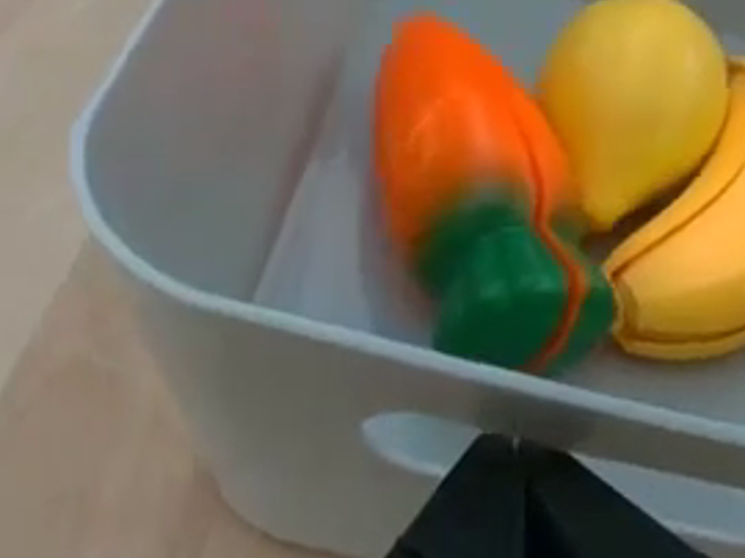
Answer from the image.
### If you were moving the banana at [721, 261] instead, would you move it right or left, as the camera sees it, to put it dead centre?
[1] left
[2] right
[1] left

### Would you be wrong to say the banana is in neither the centre nor the left of the picture?
[1] no
[2] yes
[1] no

